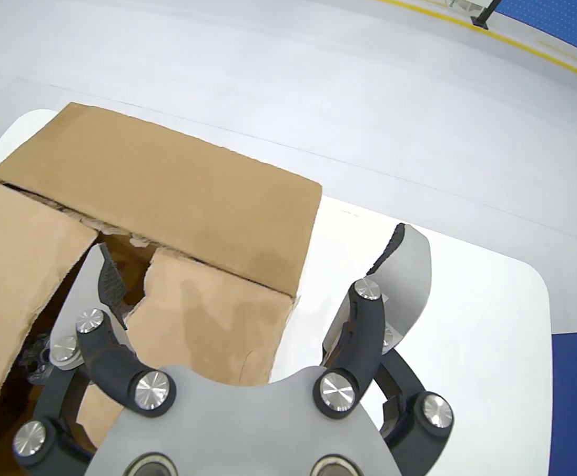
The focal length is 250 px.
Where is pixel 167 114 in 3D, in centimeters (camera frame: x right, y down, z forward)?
(-64.5, -64.0, 121.7)

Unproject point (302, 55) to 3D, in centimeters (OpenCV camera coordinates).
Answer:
(8.5, -116.0, 153.0)

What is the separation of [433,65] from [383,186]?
1.149 m

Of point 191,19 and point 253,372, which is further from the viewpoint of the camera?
point 191,19

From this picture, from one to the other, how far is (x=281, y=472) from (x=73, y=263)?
219 mm

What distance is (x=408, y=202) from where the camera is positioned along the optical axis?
1.287m

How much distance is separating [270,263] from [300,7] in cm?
227.7

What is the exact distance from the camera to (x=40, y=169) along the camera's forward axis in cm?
20.1

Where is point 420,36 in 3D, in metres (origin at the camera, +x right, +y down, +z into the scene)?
(0.990, -1.491, 1.805)

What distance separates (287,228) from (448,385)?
1.099ft

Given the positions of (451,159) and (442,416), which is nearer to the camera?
(442,416)

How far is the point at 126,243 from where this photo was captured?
0.692 ft

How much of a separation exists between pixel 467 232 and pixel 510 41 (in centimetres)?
207.4

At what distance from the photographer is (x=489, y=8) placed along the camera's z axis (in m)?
1.889

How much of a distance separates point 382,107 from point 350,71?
0.332 meters

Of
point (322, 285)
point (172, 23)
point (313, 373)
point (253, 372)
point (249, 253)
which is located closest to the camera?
point (313, 373)

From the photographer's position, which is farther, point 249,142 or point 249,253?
point 249,142

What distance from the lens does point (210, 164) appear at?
0.788 ft

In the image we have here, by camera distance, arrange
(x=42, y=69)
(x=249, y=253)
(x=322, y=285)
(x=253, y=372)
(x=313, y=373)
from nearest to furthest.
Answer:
(x=313, y=373) → (x=253, y=372) → (x=249, y=253) → (x=322, y=285) → (x=42, y=69)

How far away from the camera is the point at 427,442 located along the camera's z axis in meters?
0.068

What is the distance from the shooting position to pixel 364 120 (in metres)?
1.421

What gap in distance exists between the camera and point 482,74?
1759 millimetres

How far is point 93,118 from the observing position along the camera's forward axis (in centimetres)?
23.5
